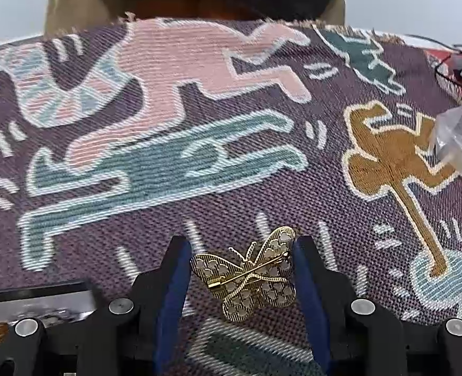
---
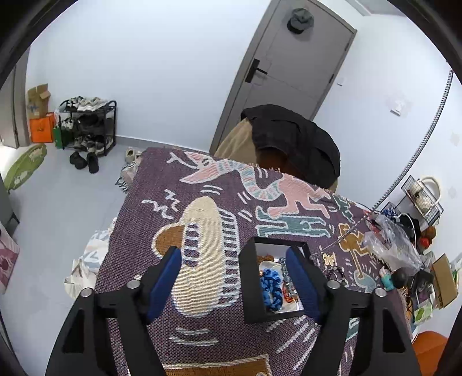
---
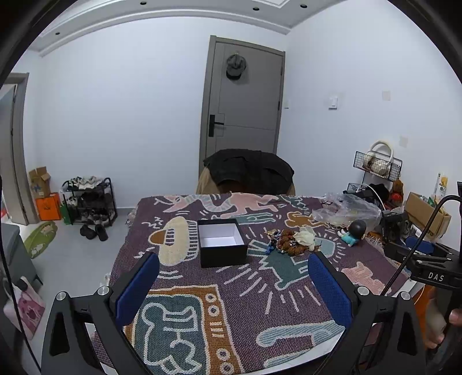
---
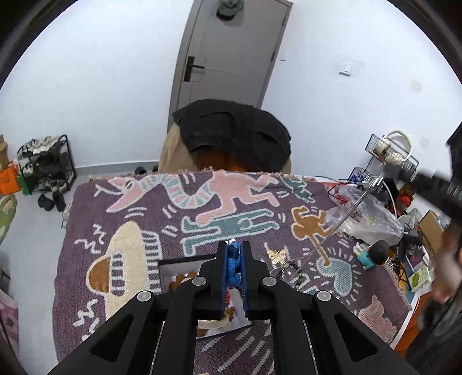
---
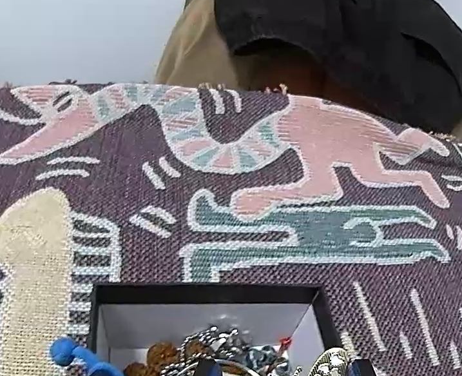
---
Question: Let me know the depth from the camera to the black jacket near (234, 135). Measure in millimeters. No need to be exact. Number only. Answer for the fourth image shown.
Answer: 631

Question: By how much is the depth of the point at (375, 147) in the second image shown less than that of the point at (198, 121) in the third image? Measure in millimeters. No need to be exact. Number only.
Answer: 787

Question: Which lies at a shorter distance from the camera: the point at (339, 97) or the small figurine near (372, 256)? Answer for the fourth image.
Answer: small figurine near (372, 256)

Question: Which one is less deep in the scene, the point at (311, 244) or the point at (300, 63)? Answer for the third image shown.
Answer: point at (311, 244)

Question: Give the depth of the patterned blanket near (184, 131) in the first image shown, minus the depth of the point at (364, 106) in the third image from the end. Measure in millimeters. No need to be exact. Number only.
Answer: -528

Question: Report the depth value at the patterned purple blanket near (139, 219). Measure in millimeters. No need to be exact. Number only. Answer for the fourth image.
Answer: 323

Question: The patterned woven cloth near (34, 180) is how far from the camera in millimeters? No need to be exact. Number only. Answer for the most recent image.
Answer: 277

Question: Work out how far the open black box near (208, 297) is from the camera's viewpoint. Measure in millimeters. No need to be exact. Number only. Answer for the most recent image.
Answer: 169

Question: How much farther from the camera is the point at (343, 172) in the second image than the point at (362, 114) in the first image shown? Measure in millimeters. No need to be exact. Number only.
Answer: 862

